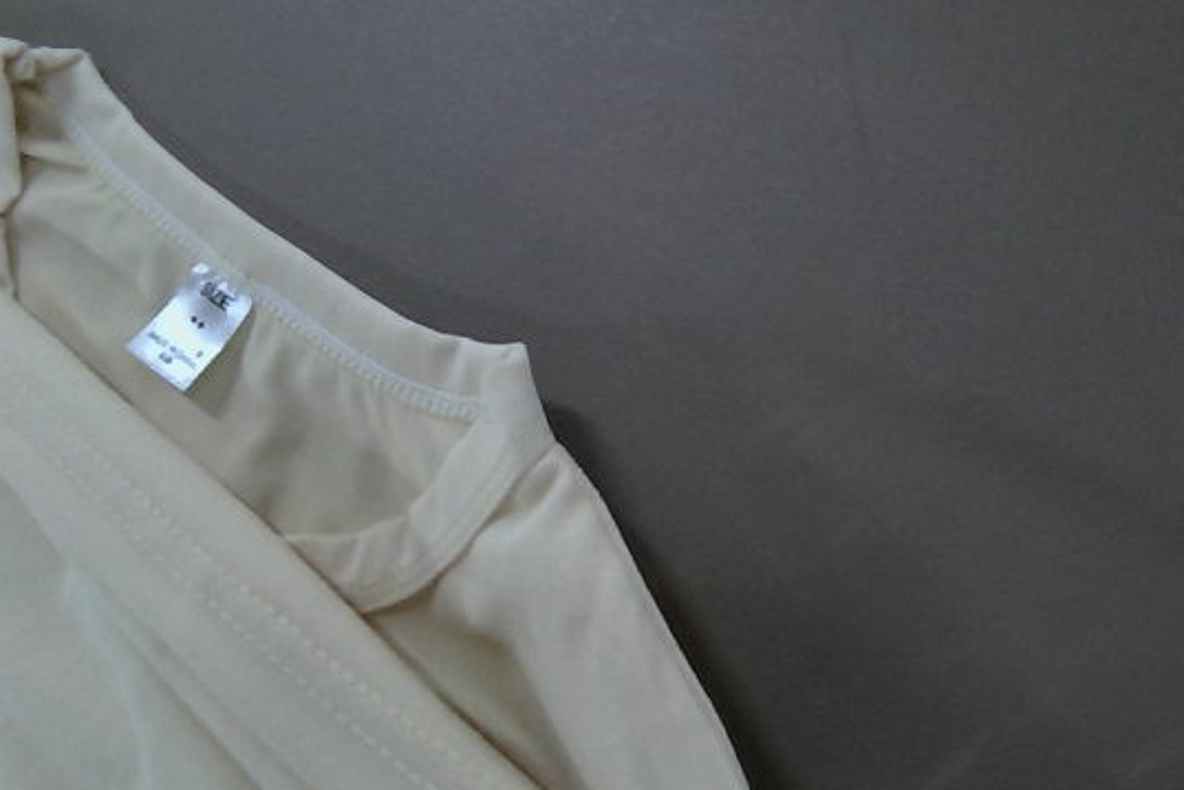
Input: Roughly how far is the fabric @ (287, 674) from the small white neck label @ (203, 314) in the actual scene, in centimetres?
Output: Roughly 8.7 cm.
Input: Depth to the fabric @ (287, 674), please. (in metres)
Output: The fabric @ (287, 674) sits about 0.195 m away.
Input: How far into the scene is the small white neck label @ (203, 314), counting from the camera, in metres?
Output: Its depth is about 0.230 m.
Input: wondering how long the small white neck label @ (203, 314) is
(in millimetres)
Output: That's around 26 mm.
